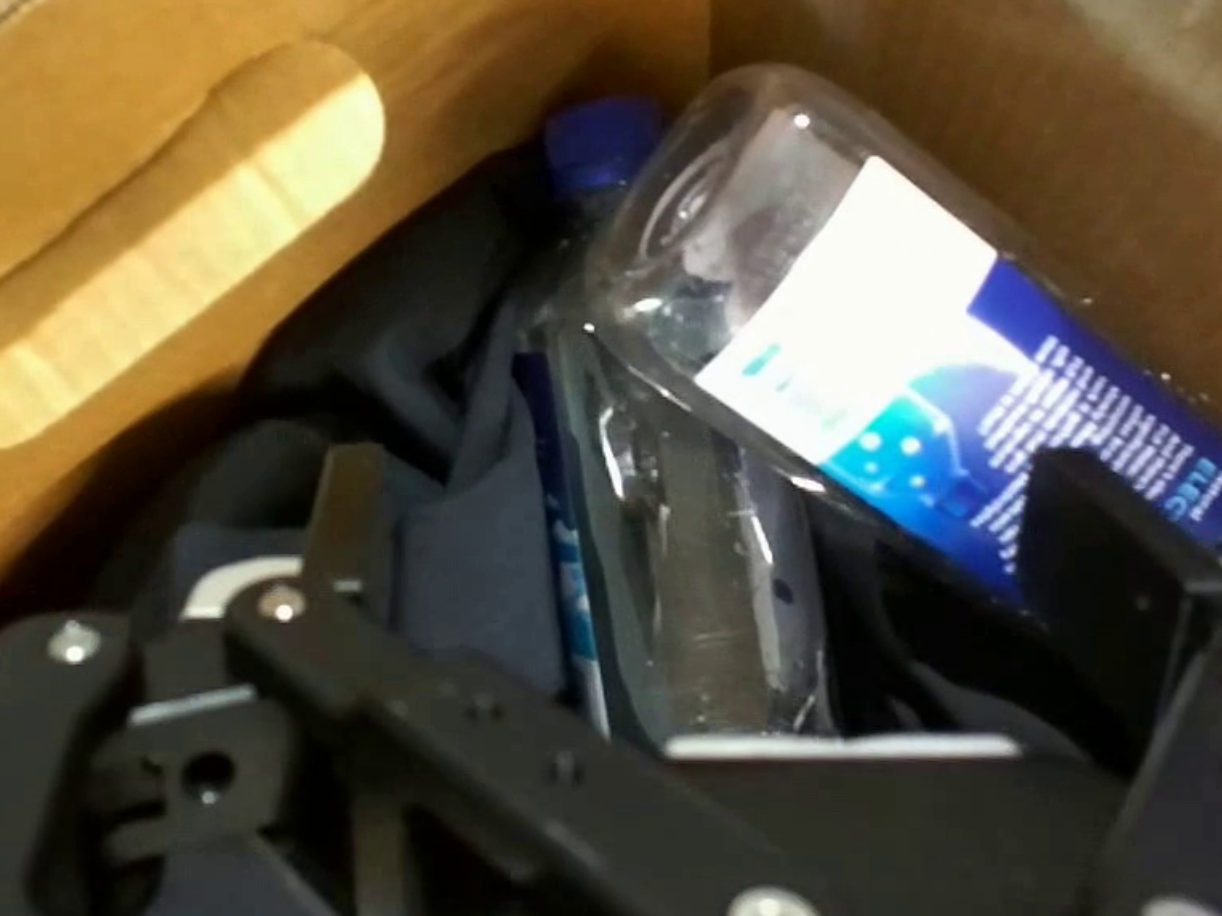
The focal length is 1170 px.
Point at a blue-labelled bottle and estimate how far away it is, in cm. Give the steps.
Position in the image: (816, 297)
Opposite edges: (842, 504), (1024, 245)
Apparent size = sqrt((1024 - 842)^2 + (504 - 245)^2) = 317 px
Real size: about 5.7 cm
Depth = focal length * real size / apparent size = 1170 * 5.7 / 317 = 21.0 cm
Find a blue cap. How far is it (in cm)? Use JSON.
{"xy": [602, 136], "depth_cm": 28.4}
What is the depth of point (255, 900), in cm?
22.7
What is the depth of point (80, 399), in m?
0.213
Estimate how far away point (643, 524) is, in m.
0.265
